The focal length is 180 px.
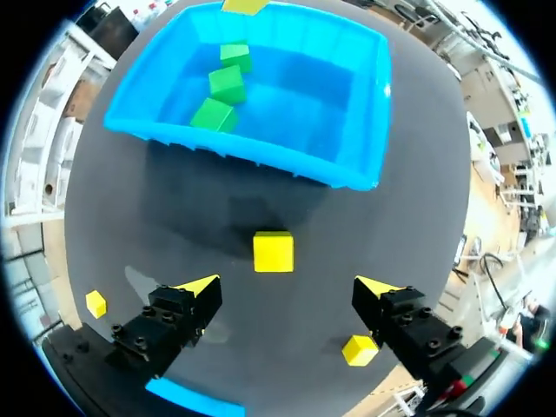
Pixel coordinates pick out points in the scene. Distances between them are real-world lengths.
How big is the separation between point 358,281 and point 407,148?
0.594ft

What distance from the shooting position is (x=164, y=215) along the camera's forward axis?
6.40 inches

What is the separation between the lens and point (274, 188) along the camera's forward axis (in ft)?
0.559

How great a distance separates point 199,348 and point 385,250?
264 millimetres

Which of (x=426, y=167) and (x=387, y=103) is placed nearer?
(x=387, y=103)

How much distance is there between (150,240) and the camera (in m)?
0.162

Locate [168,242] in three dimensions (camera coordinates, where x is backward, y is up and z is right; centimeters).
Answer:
(-16.4, -3.2, -12.5)

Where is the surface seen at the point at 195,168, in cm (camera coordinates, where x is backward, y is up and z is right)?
(-16.4, 4.3, -9.0)

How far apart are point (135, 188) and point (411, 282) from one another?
0.363m

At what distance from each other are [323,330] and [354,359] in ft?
0.192

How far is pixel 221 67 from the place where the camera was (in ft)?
0.506

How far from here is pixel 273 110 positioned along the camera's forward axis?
16.2cm

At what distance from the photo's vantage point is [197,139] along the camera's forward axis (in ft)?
0.318

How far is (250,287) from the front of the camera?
172 mm

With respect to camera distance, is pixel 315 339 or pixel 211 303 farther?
pixel 315 339

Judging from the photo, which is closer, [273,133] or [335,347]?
[273,133]

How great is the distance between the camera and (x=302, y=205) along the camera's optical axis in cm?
17.3
